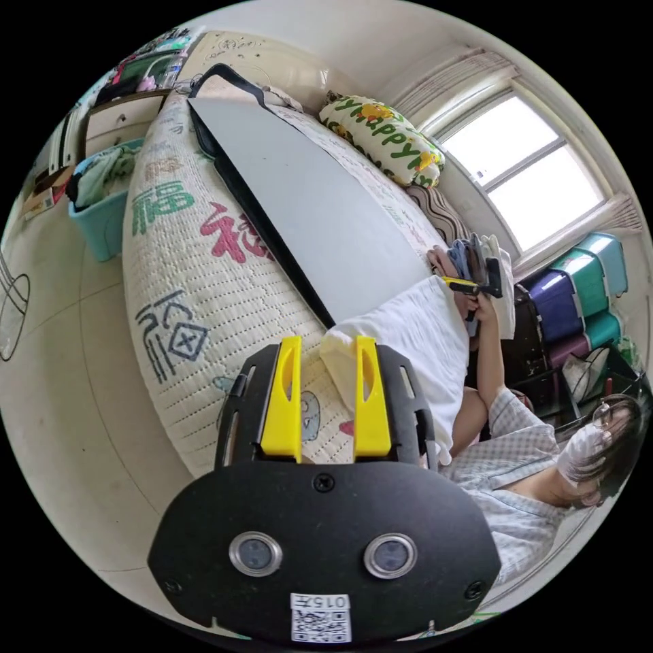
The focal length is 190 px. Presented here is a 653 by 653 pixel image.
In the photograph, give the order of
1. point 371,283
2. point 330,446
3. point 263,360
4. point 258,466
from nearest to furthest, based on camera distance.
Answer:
point 258,466 < point 263,360 < point 330,446 < point 371,283

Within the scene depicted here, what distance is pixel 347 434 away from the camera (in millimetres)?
157

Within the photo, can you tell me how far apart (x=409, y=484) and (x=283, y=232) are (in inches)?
9.40

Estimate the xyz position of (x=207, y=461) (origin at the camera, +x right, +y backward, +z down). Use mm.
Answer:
(-87, -103, 93)

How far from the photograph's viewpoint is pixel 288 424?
68 mm

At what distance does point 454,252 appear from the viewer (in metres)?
0.526

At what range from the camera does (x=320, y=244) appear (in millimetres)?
231

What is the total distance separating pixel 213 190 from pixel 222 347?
0.710ft

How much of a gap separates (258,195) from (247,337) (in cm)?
19.5

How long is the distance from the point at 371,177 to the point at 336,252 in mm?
688

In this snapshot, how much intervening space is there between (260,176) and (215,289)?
215mm

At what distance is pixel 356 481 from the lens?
4.5 cm

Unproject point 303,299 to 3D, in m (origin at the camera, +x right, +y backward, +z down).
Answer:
(-0.025, -0.194, -0.034)

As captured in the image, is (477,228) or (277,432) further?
(477,228)

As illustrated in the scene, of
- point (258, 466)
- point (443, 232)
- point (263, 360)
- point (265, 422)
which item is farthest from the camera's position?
point (443, 232)

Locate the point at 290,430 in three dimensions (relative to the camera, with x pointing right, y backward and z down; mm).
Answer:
(-14, -66, 37)

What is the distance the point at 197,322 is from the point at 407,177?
1438mm

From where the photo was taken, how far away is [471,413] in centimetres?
38.0

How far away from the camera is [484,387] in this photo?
39.3 centimetres

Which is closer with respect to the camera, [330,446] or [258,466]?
[258,466]

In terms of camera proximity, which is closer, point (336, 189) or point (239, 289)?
point (239, 289)

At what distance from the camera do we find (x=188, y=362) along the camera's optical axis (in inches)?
4.68

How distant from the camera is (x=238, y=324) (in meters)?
0.145
